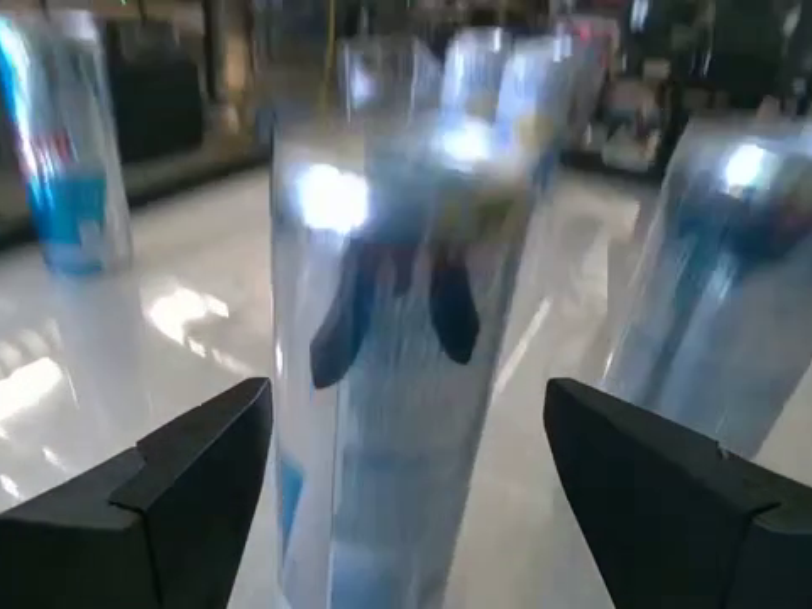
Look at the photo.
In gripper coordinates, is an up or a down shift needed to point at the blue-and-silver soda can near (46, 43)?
For pointing at the blue-and-silver soda can near (46, 43), the required vertical shift in the gripper frame is up.
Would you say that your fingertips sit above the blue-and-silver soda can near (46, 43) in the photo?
No.
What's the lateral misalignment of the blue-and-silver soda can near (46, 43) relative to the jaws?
For the blue-and-silver soda can near (46, 43): 17.0 cm to the left.
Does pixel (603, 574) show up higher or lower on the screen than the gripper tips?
Pixel (603, 574) is lower in the shot.
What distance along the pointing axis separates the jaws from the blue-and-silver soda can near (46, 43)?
20.0 cm.
